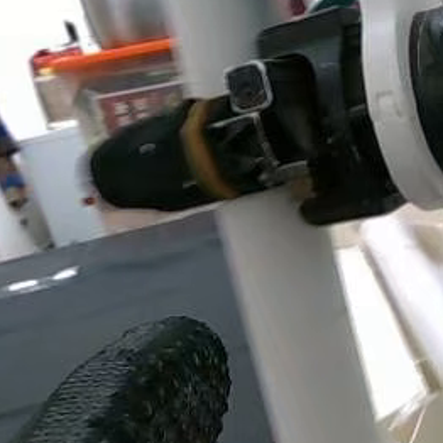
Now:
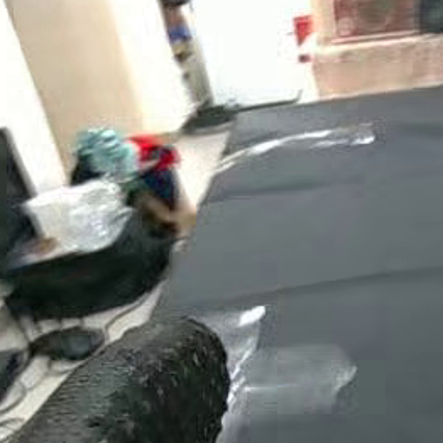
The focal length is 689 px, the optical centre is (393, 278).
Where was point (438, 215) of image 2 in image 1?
[87, 350]
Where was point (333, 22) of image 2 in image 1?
hidden
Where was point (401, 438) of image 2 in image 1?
out of view
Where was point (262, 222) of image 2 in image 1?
out of view
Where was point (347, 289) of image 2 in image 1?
out of view
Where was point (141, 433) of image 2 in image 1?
on the gripper
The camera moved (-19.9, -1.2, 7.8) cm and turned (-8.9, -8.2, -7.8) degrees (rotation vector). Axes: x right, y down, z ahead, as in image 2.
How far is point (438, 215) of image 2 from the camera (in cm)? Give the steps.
Match in image 1: (87, 350)
Lens distortion: small
With the camera's turn undone = (87, 350) rotated by (8.9, 8.2, 7.8) degrees = (199, 208)
Shift in x = 199 - 438 = -239 px
Pixels from centre = 199 - 393 = -194 px
Depth = (focal length · move right - pixels from centre · move ahead) / shift = (689 · (-19.9) - (-194) · 7.8) / (-239) = (-13711.1 - (-1513.2)) / (-239) = -12197.9 / (-239) = 51.0 cm
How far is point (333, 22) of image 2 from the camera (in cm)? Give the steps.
Match in image 1: hidden, so can't triangulate
Depth by eye ≈ 129.6 cm
